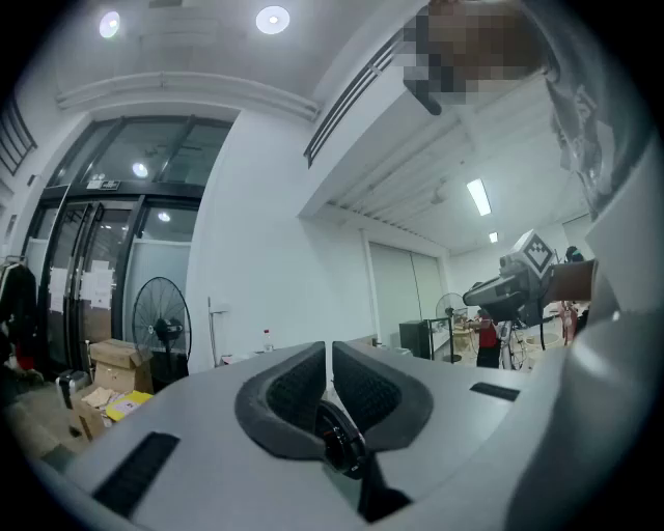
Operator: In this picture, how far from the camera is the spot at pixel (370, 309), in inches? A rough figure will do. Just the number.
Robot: 86
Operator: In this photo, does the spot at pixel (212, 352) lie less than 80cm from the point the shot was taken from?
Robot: no
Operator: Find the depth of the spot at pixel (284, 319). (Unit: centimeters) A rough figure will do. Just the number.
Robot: 154
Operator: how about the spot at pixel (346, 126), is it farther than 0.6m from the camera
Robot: yes
